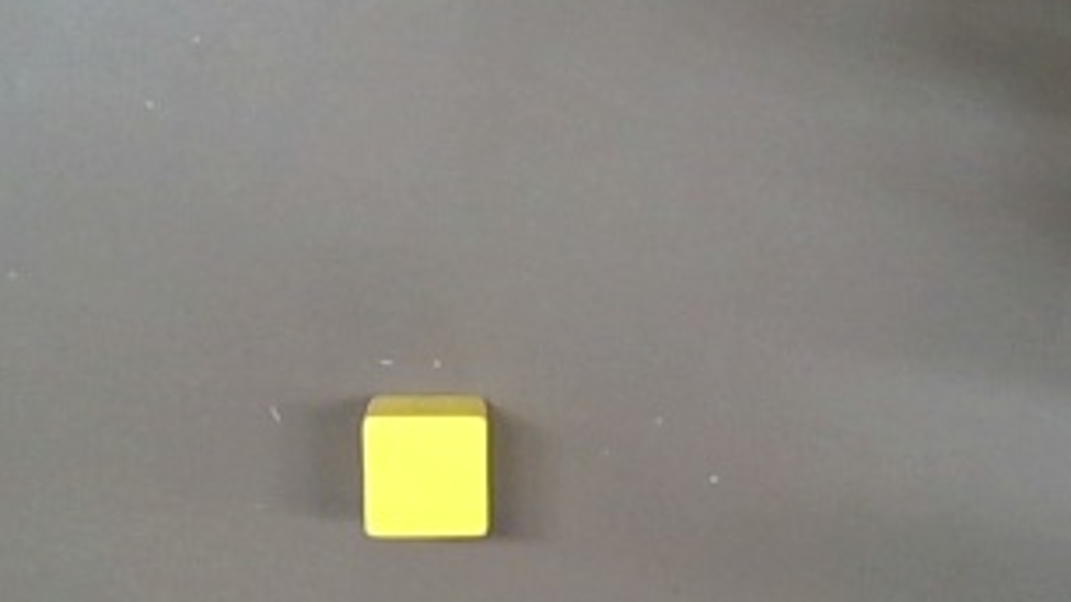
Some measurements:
Would the yellow block go between two walls 30 millimetres apart? Answer in JSON. Answer: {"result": false}
